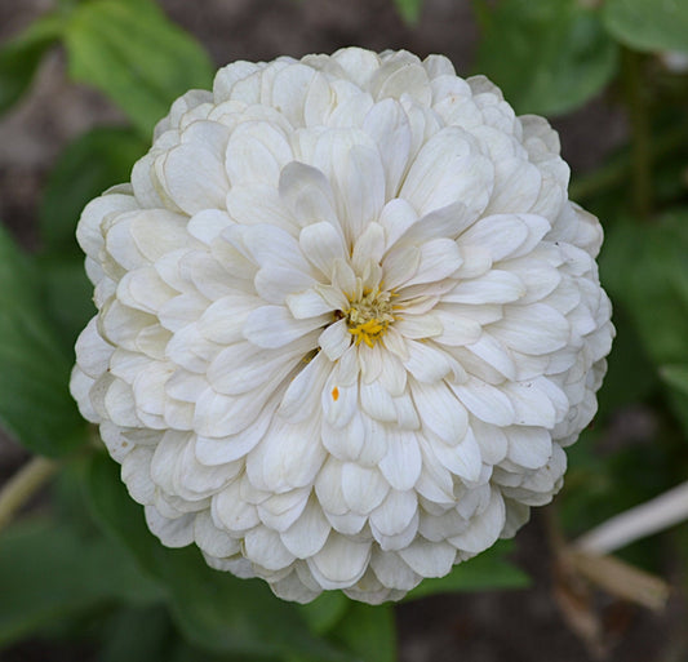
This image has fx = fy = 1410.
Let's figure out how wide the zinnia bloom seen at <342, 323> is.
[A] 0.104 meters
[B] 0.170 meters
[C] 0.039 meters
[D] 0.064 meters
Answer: A
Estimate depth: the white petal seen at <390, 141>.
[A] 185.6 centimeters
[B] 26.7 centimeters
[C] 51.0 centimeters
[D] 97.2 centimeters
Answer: B
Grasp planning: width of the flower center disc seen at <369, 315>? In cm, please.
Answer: 1.1 centimeters
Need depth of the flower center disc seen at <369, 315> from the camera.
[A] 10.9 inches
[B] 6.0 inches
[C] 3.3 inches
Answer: A
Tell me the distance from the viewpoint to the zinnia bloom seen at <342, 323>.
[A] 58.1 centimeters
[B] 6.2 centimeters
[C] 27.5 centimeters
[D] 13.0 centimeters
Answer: C
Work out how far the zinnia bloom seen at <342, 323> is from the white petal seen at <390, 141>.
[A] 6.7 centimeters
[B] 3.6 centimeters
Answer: B
